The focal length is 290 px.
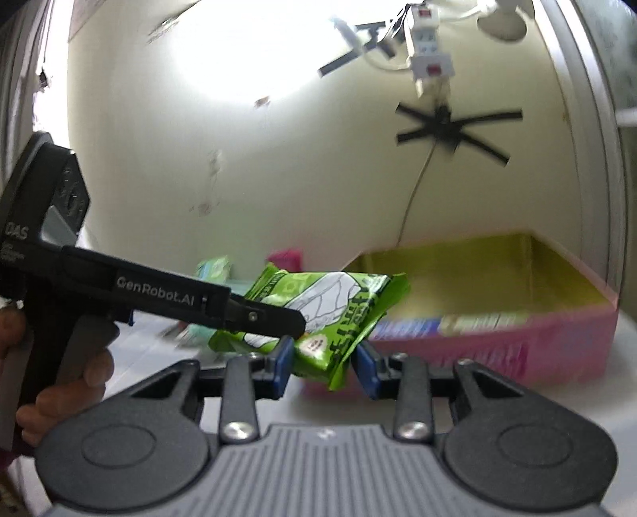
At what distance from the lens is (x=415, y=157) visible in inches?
17.44

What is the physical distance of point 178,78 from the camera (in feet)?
1.599

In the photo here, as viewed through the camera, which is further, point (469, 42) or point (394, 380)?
point (469, 42)

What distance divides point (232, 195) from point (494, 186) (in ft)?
1.562

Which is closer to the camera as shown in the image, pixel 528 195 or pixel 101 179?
pixel 528 195

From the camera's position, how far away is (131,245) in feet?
2.162

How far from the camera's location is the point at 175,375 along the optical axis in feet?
0.272

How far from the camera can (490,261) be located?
0.420m

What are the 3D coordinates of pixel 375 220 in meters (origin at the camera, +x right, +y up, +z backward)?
(0.088, 0.095, -0.495)

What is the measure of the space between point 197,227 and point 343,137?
1.149ft

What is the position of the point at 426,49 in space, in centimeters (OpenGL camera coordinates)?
(16.1, 35.7, -34.5)

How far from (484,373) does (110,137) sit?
88.5 cm

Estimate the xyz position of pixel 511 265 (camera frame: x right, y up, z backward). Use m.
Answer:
(0.299, 0.019, -0.410)

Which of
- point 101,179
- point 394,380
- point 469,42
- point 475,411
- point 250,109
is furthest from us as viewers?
point 101,179

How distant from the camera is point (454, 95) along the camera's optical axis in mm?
388

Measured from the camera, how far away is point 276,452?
5.1cm

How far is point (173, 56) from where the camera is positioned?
0.471 meters

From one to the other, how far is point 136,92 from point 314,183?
20.89 inches

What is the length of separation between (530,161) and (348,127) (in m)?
0.319

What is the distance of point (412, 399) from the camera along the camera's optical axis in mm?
71

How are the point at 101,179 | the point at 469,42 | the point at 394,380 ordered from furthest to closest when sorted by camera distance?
the point at 101,179 > the point at 469,42 > the point at 394,380

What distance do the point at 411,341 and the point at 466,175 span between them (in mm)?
358

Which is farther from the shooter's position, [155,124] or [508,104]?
[155,124]
